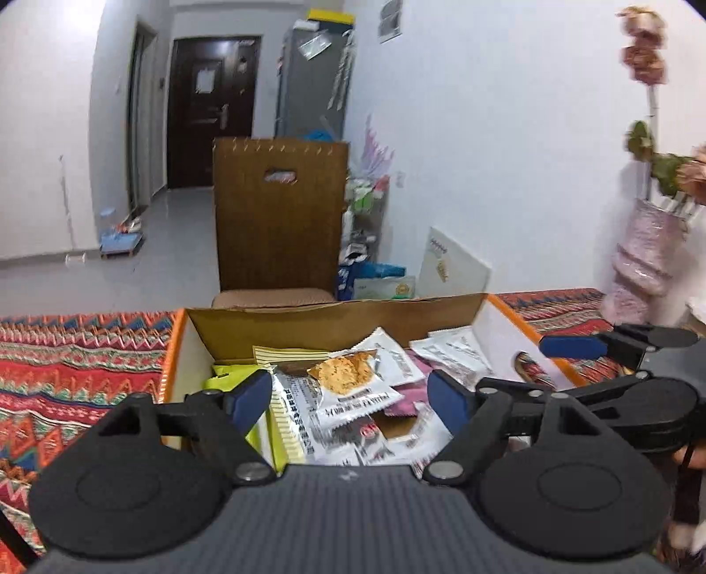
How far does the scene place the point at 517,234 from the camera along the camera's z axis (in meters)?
0.887

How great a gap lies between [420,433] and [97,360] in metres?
0.317

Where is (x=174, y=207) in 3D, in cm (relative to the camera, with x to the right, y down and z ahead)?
(-186.2, -92.3, 305.6)

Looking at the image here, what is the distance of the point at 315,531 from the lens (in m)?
0.043

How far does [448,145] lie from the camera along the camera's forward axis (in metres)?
1.179

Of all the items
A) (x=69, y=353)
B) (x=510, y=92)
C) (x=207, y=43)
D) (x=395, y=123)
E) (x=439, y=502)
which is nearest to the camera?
(x=439, y=502)

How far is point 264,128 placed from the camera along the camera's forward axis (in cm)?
371.8

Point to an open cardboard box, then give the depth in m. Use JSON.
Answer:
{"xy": [309, 315], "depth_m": 0.296}

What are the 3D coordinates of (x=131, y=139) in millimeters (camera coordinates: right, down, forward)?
(-2126, -1502, 2409)

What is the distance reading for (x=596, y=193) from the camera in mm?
599

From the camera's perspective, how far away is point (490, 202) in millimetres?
996

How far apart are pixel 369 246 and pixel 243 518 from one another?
1.906 metres

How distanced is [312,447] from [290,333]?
11.7 cm

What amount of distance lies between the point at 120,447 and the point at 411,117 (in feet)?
5.513

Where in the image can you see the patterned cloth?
[65, 375]

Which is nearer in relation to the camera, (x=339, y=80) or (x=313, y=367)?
(x=313, y=367)

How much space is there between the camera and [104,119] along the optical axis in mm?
1688

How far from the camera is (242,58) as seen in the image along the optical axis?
3.138 m

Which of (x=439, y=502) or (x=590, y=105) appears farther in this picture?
(x=590, y=105)

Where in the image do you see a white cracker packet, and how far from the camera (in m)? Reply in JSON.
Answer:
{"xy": [353, 380], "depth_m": 0.243}
